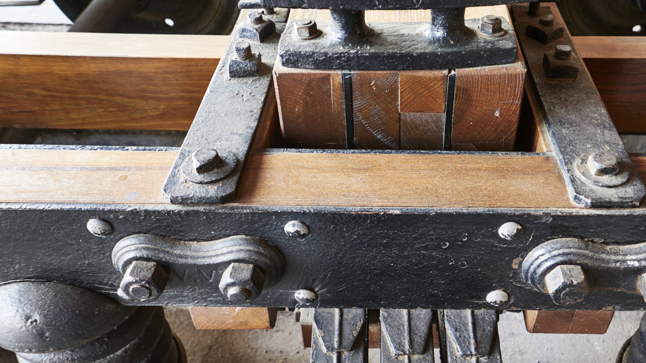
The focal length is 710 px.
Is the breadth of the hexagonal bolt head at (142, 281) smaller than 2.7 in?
yes
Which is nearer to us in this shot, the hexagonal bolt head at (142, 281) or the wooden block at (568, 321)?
the hexagonal bolt head
